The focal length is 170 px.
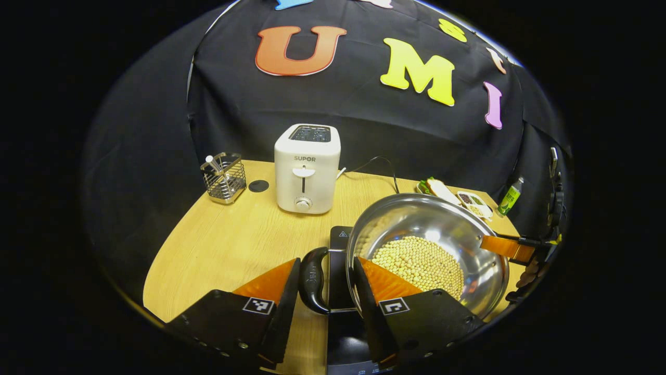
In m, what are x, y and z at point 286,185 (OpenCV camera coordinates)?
(-0.079, -0.010, 0.288)

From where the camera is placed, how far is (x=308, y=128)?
367 millimetres

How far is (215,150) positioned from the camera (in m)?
0.51

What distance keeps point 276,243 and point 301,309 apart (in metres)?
0.14

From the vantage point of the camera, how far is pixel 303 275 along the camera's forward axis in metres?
0.11

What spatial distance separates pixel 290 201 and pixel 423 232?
0.808ft

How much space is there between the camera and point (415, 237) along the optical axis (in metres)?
0.22

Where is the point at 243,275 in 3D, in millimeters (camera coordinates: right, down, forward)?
(-132, 145, 194)

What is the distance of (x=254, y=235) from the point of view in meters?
0.27

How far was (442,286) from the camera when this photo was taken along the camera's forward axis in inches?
5.72

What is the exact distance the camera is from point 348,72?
41.3 cm

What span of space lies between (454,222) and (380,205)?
0.486 ft

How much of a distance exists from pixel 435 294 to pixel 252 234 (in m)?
0.29

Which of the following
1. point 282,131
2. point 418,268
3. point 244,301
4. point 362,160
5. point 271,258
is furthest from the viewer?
point 362,160

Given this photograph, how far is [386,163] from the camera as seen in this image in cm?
60.4

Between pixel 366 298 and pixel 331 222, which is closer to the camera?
pixel 366 298

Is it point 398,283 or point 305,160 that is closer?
point 398,283

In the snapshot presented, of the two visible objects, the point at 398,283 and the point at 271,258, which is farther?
the point at 271,258

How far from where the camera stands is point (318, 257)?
135 mm

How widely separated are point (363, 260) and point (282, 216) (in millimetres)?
228

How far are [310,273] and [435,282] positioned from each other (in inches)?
6.66

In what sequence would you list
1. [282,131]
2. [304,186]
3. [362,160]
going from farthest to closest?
1. [362,160]
2. [282,131]
3. [304,186]

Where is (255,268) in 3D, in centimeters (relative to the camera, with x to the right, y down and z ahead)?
(-11.6, 13.7, 21.0)
